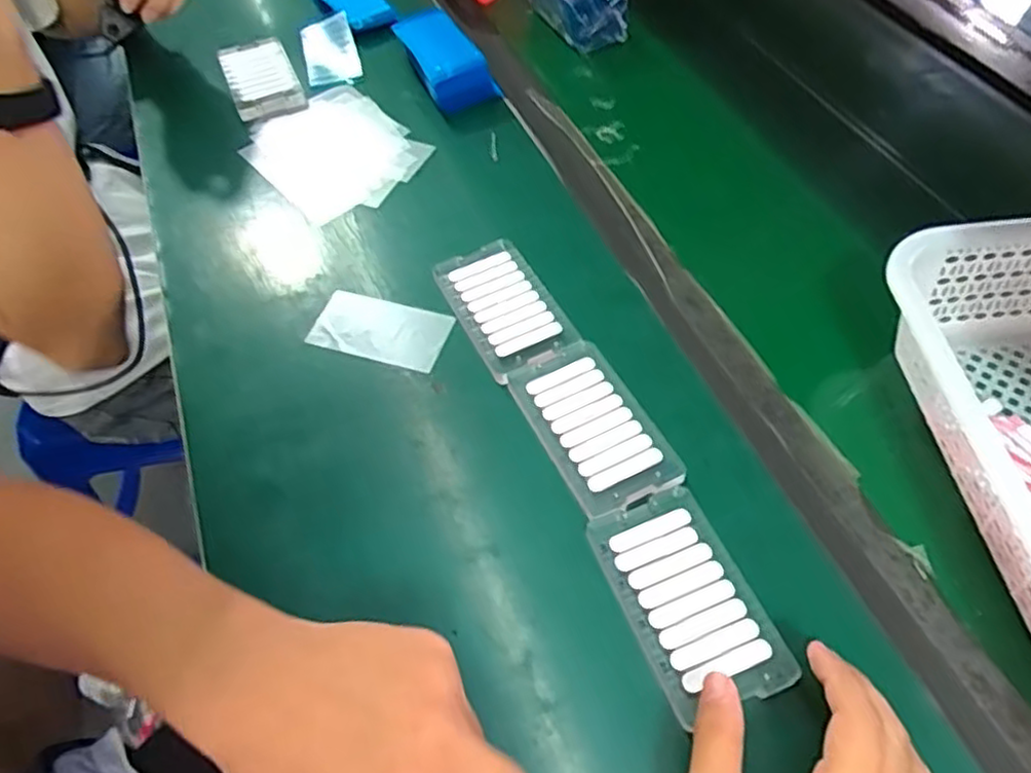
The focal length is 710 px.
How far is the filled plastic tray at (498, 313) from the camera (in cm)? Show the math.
Endpoints: (460, 256), (528, 364)
Real span ≈ 9.5 cm
Span in the image = √((528 - 460)² + (364 - 256)²) = 128 px
Distance from the camera = focal length × real span / span in the image = 710 × 9.5 / 128 = 52.7 cm
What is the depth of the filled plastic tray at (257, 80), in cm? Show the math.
Endpoints: (250, 43), (277, 116)
Real span ≈ 7.9 cm
Span in the image = √((277 - 250)² + (116 - 43)²) = 78 px
Distance from the camera = focal length × real span / span in the image = 710 × 7.9 / 78 = 71.9 cm
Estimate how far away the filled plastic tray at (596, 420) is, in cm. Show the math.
Endpoints: (549, 353), (641, 500)
Real span ≈ 11.5 cm
Span in the image = √((641 - 549)² + (500 - 353)²) = 173 px
Distance from the camera = focal length × real span / span in the image = 710 × 11.5 / 173 = 47.2 cm
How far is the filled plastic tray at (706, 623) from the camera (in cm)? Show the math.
Endpoints: (657, 494), (760, 699)
Real span ≈ 13.0 cm
Span in the image = √((760 - 657)² + (699 - 494)²) = 229 px
Distance from the camera = focal length × real span / span in the image = 710 × 13.0 / 229 = 40.3 cm
